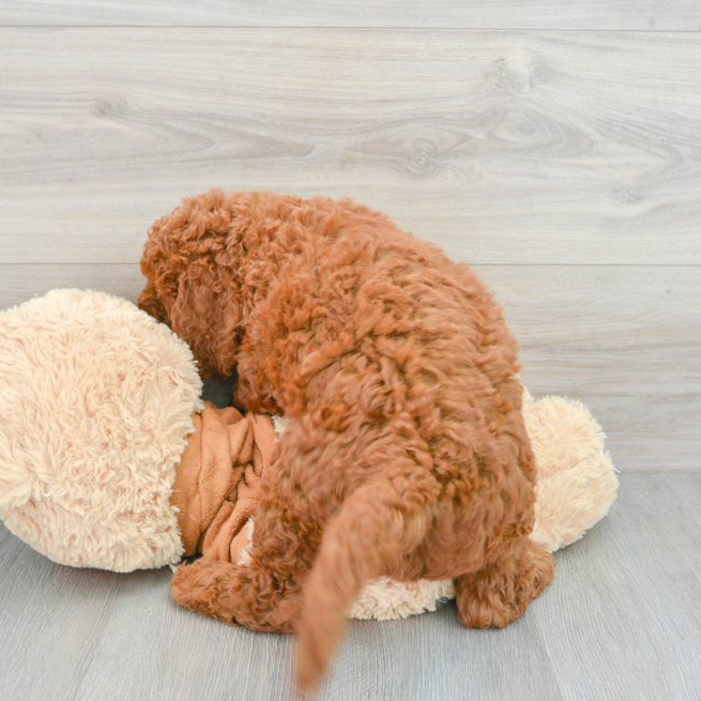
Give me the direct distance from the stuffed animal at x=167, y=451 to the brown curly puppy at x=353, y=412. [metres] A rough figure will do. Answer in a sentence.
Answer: A string stretched from the stuffed animal at x=167, y=451 to the brown curly puppy at x=353, y=412 would measure 0.17 m.
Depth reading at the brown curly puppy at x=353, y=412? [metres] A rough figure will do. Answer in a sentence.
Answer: From the lens, the brown curly puppy at x=353, y=412 is about 0.52 m away.
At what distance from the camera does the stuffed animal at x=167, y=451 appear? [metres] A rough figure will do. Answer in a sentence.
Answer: In camera coordinates, the stuffed animal at x=167, y=451 has a depth of 0.63 m.
